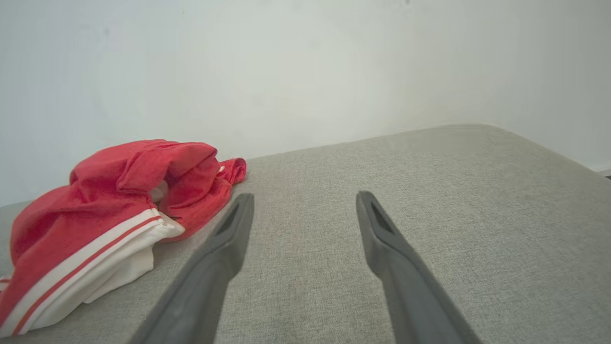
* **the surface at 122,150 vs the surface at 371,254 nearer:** the surface at 371,254
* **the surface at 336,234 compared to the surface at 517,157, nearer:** the surface at 336,234
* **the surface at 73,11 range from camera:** 49.1 cm
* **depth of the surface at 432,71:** 55.8 cm
